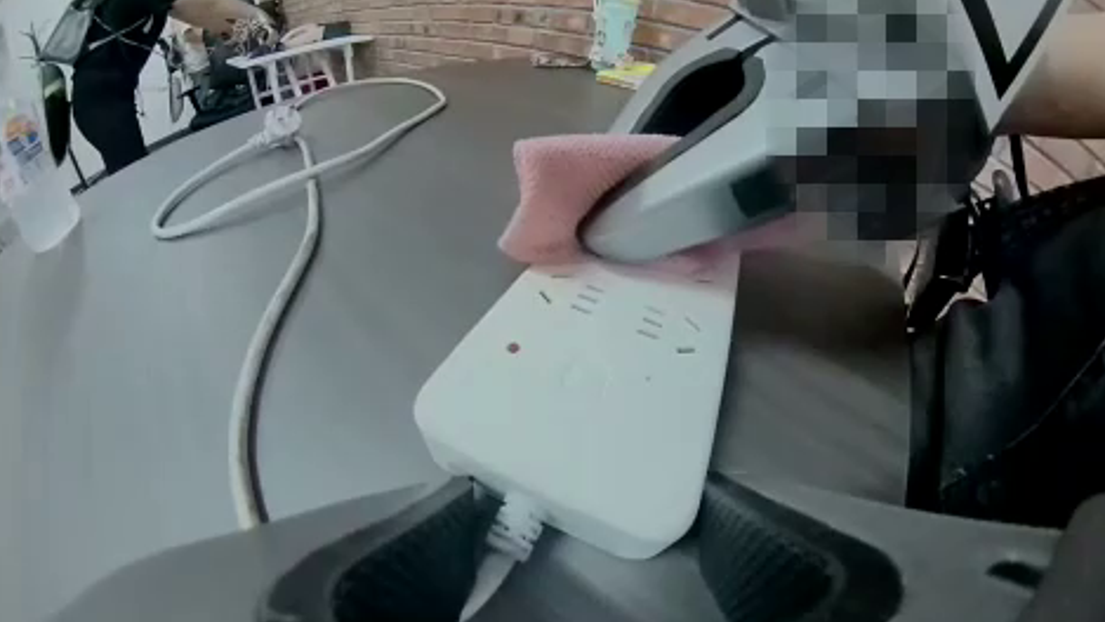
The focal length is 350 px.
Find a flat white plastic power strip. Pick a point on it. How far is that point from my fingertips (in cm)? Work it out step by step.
Where the fingertips would meet: at (610, 471), depth ~ 11.0 cm
Flat white plastic power strip: at (590, 394), depth ~ 10.2 cm
Forward = object depth - fingertip depth = 10.2 - 11.0 = -0.8 cm
Right of the fingertips ~ -0.7 cm
Down from the fingertips ~ -2.8 cm
Total distance = sqrt(forward**2 + right**2 + down**2) = sqrt((-0.8)**2 + (-0.7)**2 + (-2.8)**2) = 3.0 cm
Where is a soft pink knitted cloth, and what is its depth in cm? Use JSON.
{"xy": [554, 192], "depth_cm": 11.8}
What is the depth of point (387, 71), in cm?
136.2
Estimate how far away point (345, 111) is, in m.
0.37
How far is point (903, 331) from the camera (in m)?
0.19
